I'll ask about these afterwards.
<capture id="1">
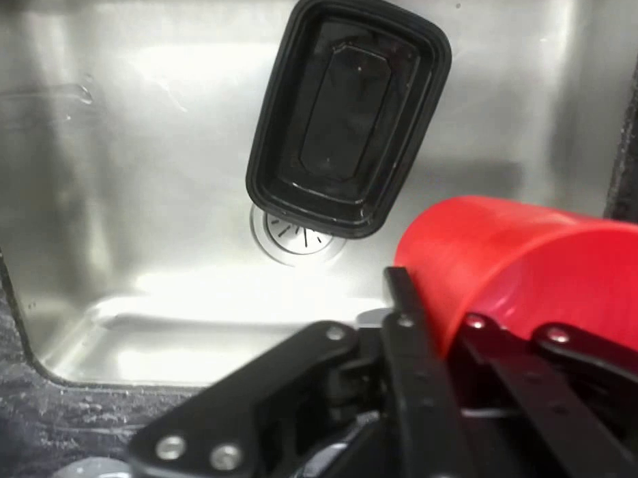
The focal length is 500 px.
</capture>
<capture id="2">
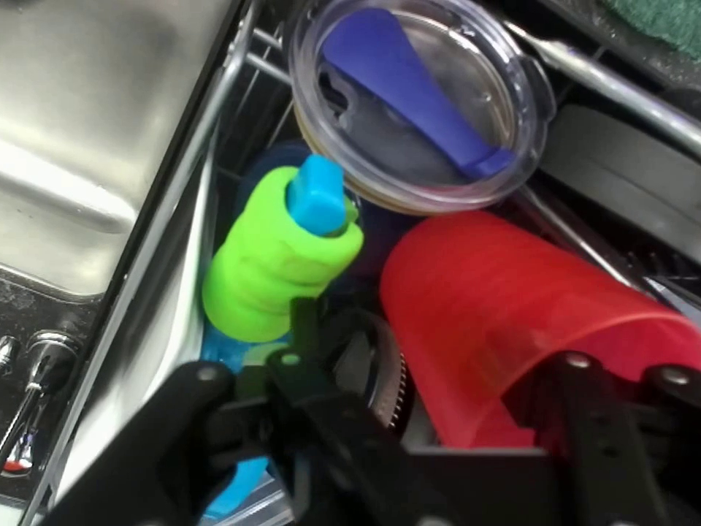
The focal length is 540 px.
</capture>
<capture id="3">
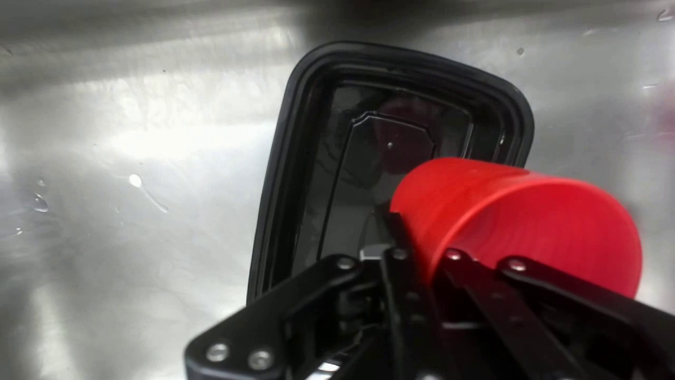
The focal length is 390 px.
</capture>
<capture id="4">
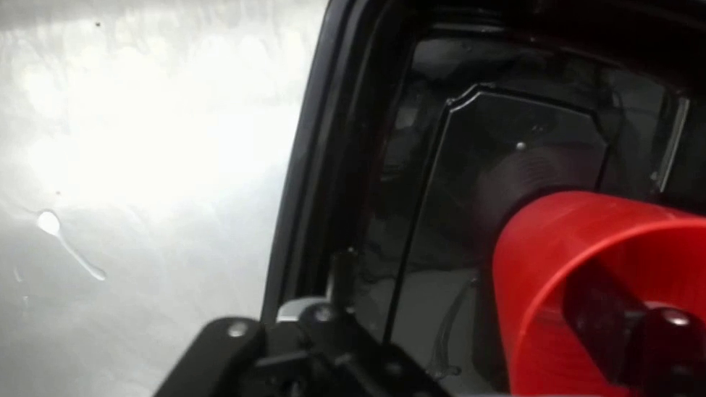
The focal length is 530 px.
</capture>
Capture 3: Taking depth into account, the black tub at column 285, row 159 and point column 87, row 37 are 169mm apart.
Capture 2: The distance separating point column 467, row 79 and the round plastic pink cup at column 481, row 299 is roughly 78mm.
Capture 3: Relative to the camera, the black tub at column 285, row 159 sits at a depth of 263mm.
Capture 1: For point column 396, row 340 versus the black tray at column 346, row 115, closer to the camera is point column 396, row 340.
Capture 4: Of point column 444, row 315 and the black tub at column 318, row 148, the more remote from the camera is point column 444, row 315.
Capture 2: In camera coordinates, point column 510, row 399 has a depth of 138mm.
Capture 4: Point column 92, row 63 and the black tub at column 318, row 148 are 113mm apart.
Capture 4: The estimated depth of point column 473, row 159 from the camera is 209mm.
